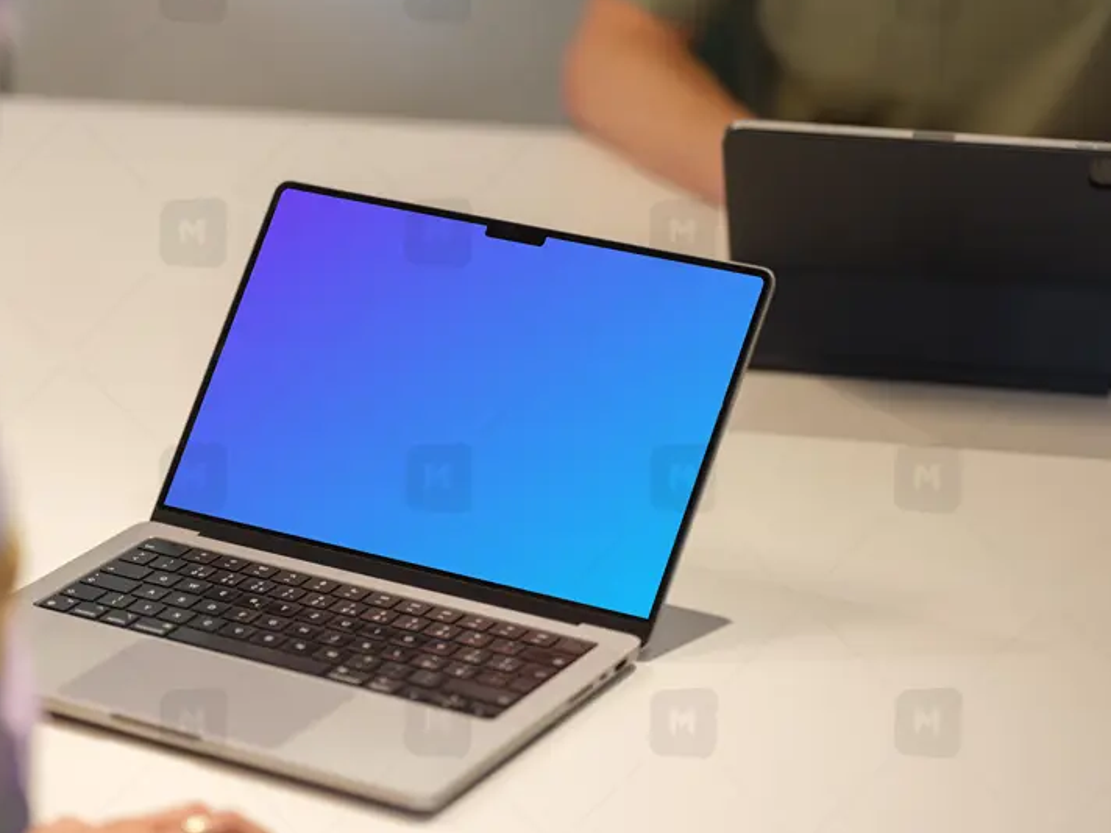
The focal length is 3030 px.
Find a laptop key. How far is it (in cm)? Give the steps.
Location: (247, 651)
Endpoints: (172, 634), (323, 669)
Size in the image = √((323 - 172)² + (669 - 634)²) = 155 px
Actual size ≈ 8.1 cm
Depth = focal length × actual size / size in the image = 3030 × 8.1 / 155 = 158.3 cm
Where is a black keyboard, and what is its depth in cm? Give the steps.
Location: (322, 627)
Endpoints: (36, 604), (570, 665)
Size in the image = √((570 - 36)² + (665 - 604)²) = 537 px
Actual size ≈ 28.3 cm
Depth = focal length × actual size / size in the image = 3030 × 28.3 / 537 = 159.7 cm
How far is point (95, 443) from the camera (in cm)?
182.0
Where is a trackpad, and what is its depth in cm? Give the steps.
Location: (208, 694)
Endpoints: (74, 679), (348, 701)
Size in the image = √((348 - 74)² + (701 - 679)²) = 275 px
Actual size ≈ 14.0 cm
Depth = focal length × actual size / size in the image = 3030 × 14.0 / 275 = 154.3 cm
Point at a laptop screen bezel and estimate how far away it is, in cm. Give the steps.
Location: (431, 574)
Endpoints: (169, 471), (726, 420)
Size in the image = √((726 - 169)² + (471 - 420)²) = 559 px
Actual size ≈ 30.4 cm
Depth = focal length × actual size / size in the image = 3030 × 30.4 / 559 = 164.8 cm
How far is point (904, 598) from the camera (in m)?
1.668
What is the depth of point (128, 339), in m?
1.965
